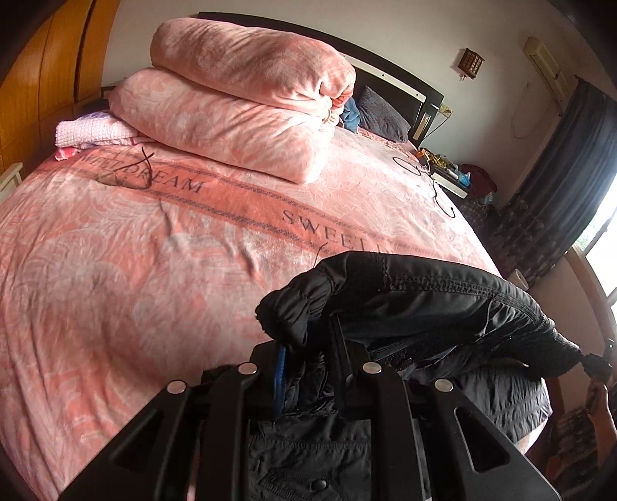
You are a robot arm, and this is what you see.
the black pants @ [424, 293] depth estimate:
13.0cm
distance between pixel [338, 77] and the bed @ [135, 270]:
55.2cm
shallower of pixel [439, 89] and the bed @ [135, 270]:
the bed @ [135, 270]
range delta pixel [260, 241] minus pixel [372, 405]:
32.2cm
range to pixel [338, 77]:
41.8cm
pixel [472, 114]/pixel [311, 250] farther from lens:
pixel [472, 114]
